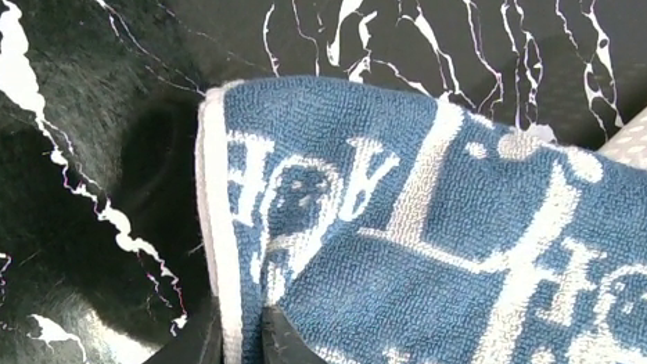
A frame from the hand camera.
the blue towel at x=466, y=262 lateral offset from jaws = Right 6 centimeters
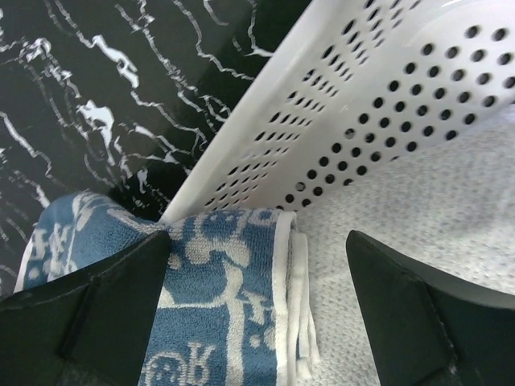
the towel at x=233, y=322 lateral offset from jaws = Left 1 centimeter
